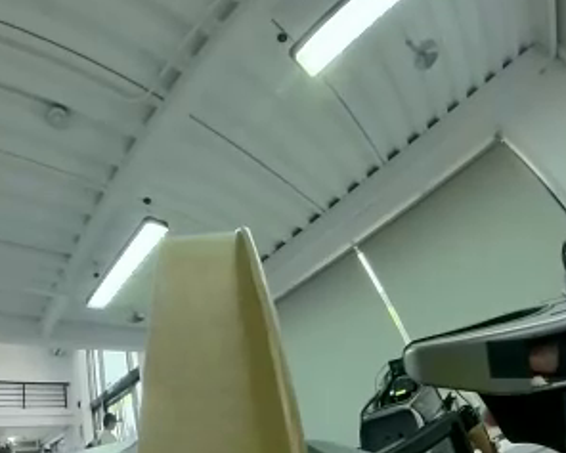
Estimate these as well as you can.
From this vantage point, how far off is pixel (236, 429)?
0.084 m

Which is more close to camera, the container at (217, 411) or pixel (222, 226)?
the container at (217, 411)

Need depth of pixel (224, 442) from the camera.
0.081 m

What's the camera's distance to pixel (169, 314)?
0.108 m

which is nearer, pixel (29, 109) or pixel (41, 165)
pixel (29, 109)

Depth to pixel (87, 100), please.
1.476 m

